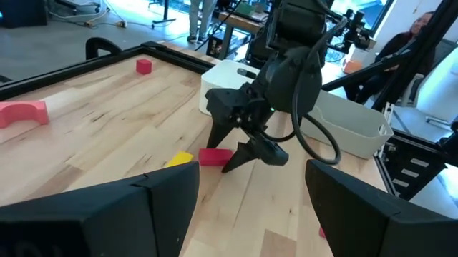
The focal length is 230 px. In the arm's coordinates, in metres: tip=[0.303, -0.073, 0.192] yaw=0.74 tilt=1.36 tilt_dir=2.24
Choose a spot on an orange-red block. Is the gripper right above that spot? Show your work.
Orange-red block: pixel (16, 111)
Where the gripper would land: below the image
Offset right in the image ≈ -0.310 m
Offset up in the image ≈ 0.244 m
Image right, in the arm's axes = (cos(yaw), sin(yaw)) = (cos(0.74), sin(0.74)) = (0.738, 0.674)
Image up, in the arm's axes = (-sin(yaw), cos(yaw)) = (-0.674, 0.738)
Move = offset right × image right + offset up × image up = -0.310 × (0.738, 0.674) + 0.244 × (-0.674, 0.738) = (-0.393, -0.029) m
New position = tip + move = (0.303, -0.073) + (-0.393, -0.029) = (-0.090, -0.102) m
Distance to move = √((-0.393)² + (-0.029)²) = 0.394 m
Lined up (within 0.02 m)? 0.394 ≥ 0.02, so no
